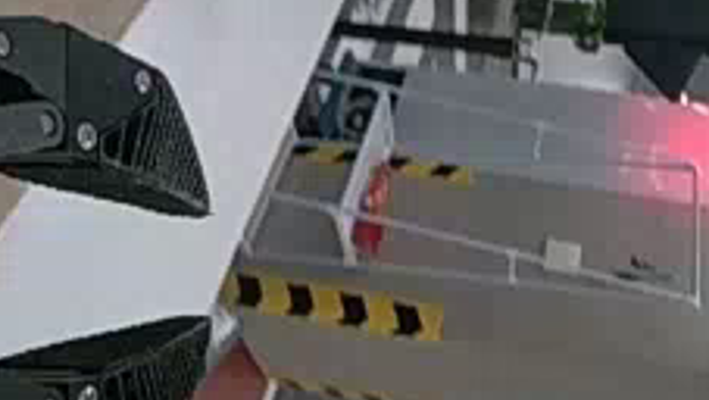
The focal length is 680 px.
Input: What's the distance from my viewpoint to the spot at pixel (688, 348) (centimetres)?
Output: 201
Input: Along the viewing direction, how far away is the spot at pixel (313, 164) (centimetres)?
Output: 270
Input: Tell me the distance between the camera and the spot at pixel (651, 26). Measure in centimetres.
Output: 204
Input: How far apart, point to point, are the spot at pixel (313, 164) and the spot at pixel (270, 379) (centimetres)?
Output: 105
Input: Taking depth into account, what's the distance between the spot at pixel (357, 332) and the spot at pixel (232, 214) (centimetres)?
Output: 185
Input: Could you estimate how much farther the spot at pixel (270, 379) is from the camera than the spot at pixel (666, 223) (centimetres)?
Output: 74
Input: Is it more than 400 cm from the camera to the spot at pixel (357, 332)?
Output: No.
